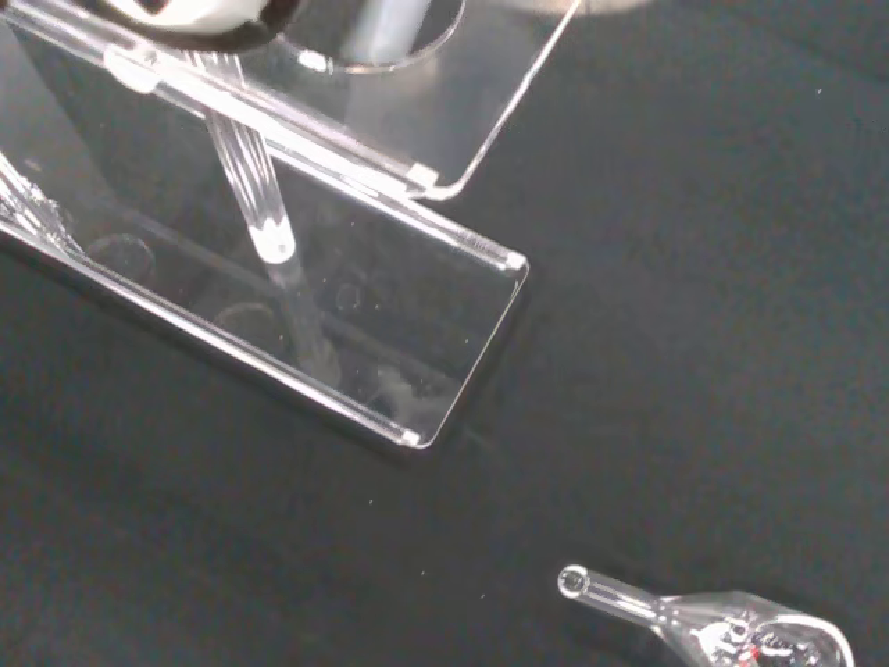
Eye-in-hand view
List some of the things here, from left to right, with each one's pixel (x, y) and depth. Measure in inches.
1. clear acrylic rack: [263, 204], 12.7 in
2. clear glass flask: [724, 628], 12.2 in

